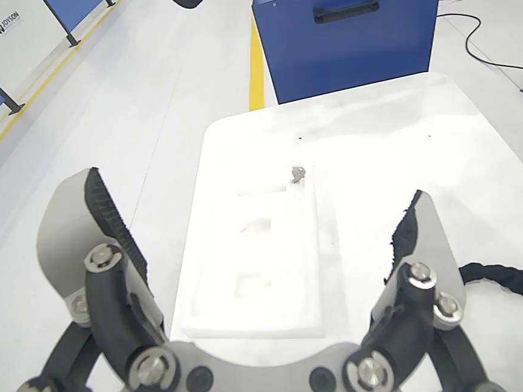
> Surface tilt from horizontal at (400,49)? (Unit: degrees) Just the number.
89
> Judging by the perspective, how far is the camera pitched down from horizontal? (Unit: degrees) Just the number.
50
